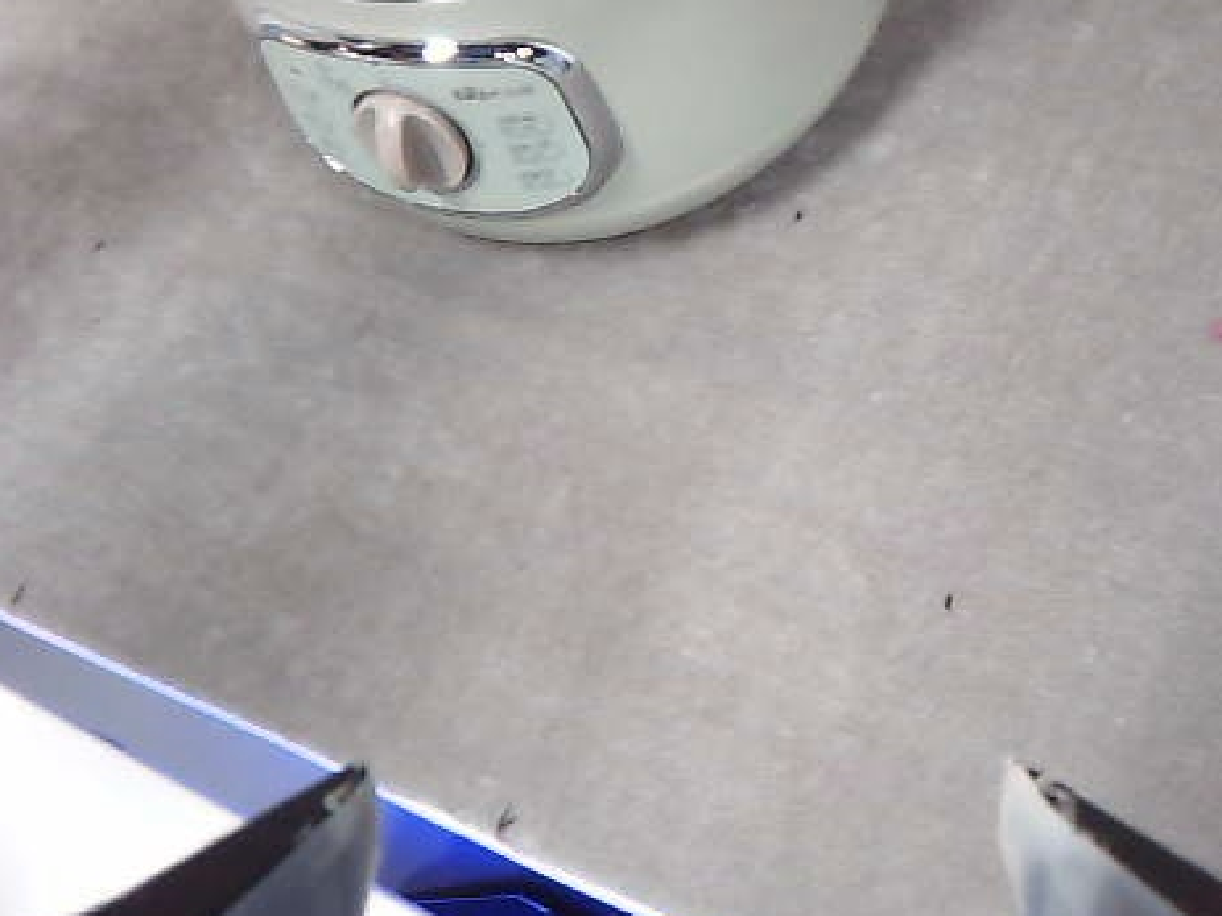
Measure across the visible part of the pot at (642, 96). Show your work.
Real size ≈ 19.3 cm
Edges: (278, 91), (840, 91)
Apparent size = 840 − 278 = 562 px
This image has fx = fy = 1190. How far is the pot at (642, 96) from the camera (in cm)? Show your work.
Distance from the camera = focal length × real size ÷ apparent size = 1190 × 19.3 ÷ 562 = 40.9 cm
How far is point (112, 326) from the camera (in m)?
0.485
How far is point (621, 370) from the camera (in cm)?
43.7
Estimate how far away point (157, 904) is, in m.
0.093
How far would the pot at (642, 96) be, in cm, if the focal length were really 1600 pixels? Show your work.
Distance from the camera = focal length × real size ÷ apparent size = 1600 × 19.3 ÷ 562 = 54.9 cm
